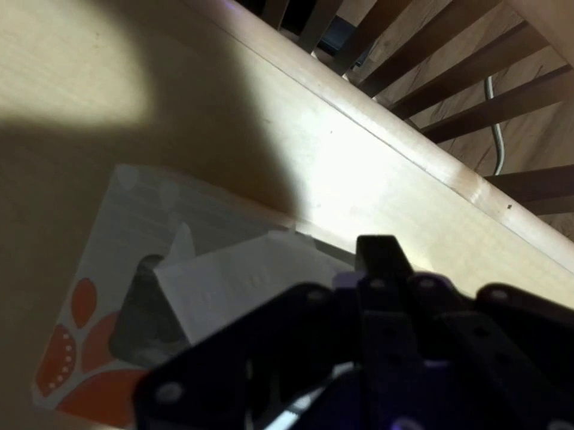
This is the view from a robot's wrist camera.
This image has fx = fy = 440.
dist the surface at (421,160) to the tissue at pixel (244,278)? 211 millimeters
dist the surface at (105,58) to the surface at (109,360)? 206 millimeters
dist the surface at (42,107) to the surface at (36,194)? 61 millimeters
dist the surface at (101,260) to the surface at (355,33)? 337 millimeters
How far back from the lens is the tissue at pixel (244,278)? 183 millimeters
